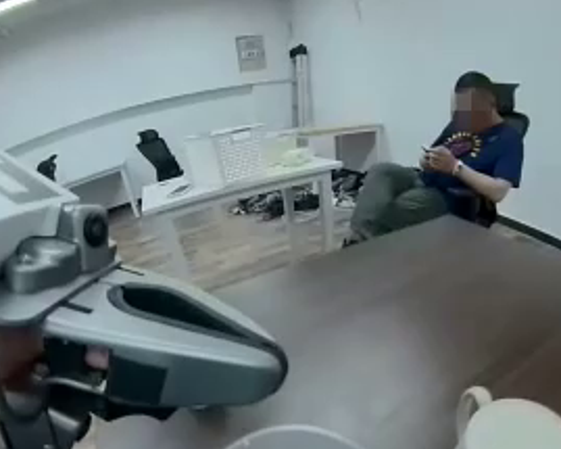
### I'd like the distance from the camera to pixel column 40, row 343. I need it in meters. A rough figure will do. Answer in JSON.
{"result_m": 0.11}

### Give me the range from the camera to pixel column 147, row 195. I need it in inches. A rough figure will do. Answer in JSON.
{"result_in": 58}

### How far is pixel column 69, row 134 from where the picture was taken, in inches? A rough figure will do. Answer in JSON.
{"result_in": 164}

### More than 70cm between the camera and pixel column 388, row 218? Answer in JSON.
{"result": true}

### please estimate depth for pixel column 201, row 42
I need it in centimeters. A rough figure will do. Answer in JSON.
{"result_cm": 458}

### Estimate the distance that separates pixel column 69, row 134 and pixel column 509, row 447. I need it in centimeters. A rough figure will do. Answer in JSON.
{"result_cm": 530}

